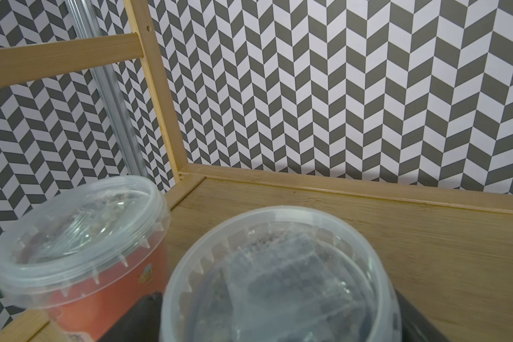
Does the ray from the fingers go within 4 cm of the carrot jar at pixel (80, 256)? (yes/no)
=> No.
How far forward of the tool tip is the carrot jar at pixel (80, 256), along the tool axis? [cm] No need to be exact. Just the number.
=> 1
